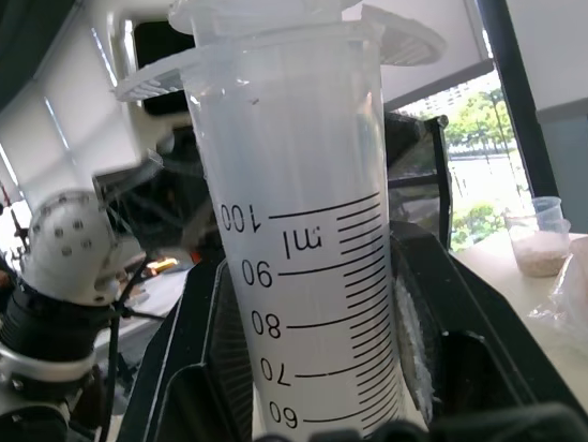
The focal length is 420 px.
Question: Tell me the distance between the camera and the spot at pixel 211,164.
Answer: about 3.0 inches

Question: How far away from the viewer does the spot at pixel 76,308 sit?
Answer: about 9.5 inches

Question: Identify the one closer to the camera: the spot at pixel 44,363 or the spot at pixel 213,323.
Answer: the spot at pixel 213,323

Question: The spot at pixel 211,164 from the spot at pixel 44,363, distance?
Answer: about 9.0 inches

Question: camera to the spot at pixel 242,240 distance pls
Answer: about 3.0 inches

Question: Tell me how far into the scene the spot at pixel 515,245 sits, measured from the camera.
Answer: about 22.1 inches

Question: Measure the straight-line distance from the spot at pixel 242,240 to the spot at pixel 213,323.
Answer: about 0.6 inches

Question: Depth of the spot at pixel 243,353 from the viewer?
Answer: about 3.1 inches

